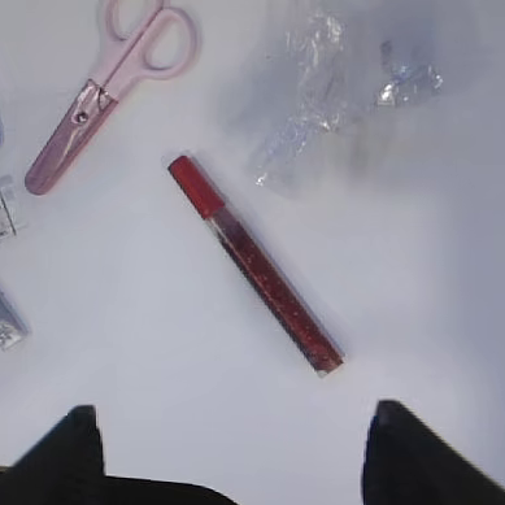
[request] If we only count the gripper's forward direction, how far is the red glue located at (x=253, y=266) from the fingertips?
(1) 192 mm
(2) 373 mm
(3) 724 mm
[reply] 1
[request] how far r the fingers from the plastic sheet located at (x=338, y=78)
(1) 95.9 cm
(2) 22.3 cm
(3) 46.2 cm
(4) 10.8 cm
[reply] 2
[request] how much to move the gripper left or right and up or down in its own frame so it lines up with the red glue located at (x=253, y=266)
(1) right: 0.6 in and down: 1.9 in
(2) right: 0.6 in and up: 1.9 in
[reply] 1
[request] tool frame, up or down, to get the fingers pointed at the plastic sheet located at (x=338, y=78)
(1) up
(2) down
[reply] 1
